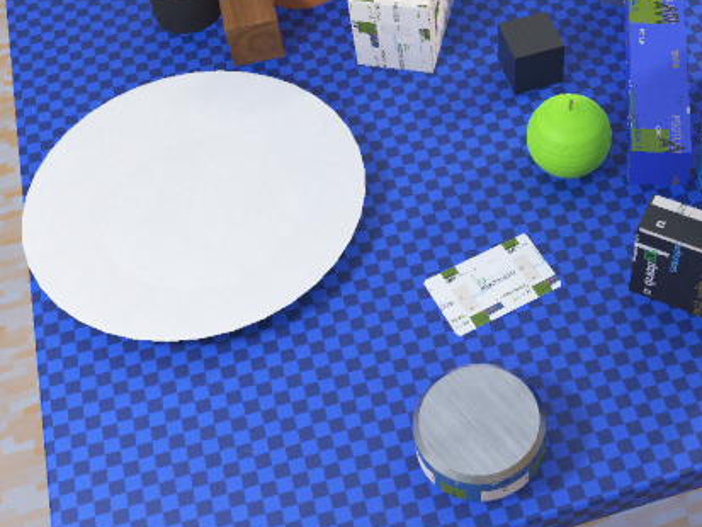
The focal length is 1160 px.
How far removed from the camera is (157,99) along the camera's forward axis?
3.117 feet

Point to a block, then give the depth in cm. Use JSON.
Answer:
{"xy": [531, 53], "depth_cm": 90.0}

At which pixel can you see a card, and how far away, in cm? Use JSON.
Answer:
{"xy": [492, 284], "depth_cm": 83.1}

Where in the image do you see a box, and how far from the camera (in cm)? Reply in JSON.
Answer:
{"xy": [692, 259], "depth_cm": 74.8}

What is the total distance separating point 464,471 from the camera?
715 millimetres

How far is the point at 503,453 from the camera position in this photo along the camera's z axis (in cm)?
71.8

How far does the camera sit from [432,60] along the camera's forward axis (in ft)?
3.108

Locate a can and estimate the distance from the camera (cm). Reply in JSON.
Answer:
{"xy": [480, 432], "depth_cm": 72.8}

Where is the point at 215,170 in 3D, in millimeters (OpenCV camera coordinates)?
(-104, -72, 918)

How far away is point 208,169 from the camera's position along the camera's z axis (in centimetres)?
92.0

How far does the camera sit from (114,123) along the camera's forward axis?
3.089ft

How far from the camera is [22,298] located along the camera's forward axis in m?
1.704

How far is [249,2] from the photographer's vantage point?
0.966m
